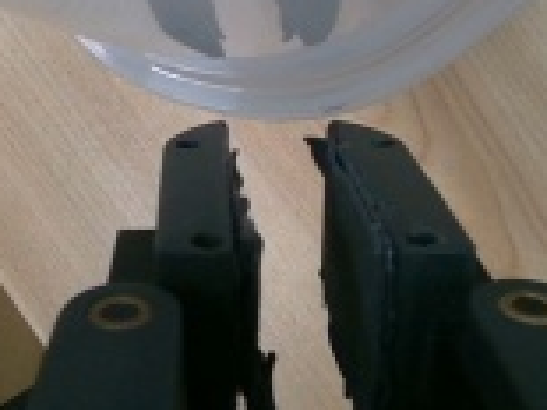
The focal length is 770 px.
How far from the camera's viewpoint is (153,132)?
20.8cm

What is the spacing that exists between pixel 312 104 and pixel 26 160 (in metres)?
0.083

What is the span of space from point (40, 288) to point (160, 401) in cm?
16.9

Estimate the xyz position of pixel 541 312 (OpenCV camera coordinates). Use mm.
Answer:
(24, 10, 74)

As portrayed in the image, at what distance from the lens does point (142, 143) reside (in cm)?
20.8

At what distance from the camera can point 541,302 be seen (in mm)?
74

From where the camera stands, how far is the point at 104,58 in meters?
0.207

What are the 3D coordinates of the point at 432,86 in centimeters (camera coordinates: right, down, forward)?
(4.0, -3.0, 19.6)

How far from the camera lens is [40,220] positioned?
0.216m

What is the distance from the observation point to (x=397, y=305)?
0.251ft

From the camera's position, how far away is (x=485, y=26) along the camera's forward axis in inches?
7.60

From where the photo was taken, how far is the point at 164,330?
6.7 cm

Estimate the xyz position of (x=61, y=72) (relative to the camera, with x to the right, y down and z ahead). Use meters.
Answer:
(-0.060, -0.037, 0.210)

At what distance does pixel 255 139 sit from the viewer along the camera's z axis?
0.203m
